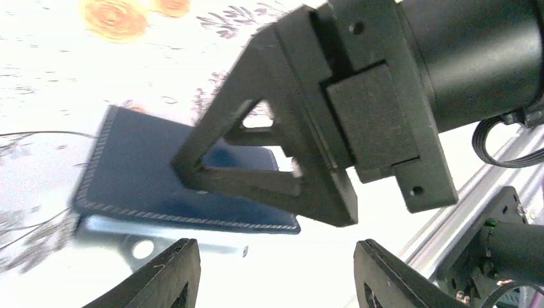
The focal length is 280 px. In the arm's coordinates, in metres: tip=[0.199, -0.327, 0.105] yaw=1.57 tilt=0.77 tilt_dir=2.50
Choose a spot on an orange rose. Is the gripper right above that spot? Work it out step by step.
Orange rose: pixel (114, 17)
Going straight down, the gripper lands at: (233, 238)
Offset right in the picture ≈ -0.060 m
Offset up in the picture ≈ 0.132 m
Picture right, in the arm's axes = (cos(yaw), sin(yaw)) = (cos(1.57), sin(1.57)) = (0.001, 1.000)
Picture up, in the arm's axes = (-sin(yaw), cos(yaw)) = (-1.000, 0.001)
Move = offset right · picture right + offset up · picture up = -0.060 · (0.001, 1.000) + 0.132 · (-1.000, 0.001) = (-0.132, -0.060) m
New position = tip + move = (0.199, -0.327) + (-0.132, -0.060) = (0.067, -0.387) m
Length of the move = √((-0.132)² + (-0.060)²) = 0.145 m
Lined up (within 0.02 m)? 0.145 ≥ 0.02, so no
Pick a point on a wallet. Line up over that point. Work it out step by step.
Wallet: pixel (131, 189)
Going straight down, the gripper lands at: (233, 238)
Offset right in the picture ≈ -0.045 m
Offset up in the picture ≈ 0.023 m
Picture right, in the arm's axes = (cos(yaw), sin(yaw)) = (cos(1.57), sin(1.57)) = (0.001, 1.000)
Picture up, in the arm's axes = (-sin(yaw), cos(yaw)) = (-1.000, 0.001)
Move = offset right · picture right + offset up · picture up = -0.045 · (0.001, 1.000) + 0.023 · (-1.000, 0.001) = (-0.023, -0.045) m
New position = tip + move = (0.199, -0.327) + (-0.023, -0.045) = (0.176, -0.372) m
Length of the move = √((-0.023)² + (-0.045)²) = 0.051 m
Lined up before moving (within 0.02 m)? 0.051 ≥ 0.02, so no
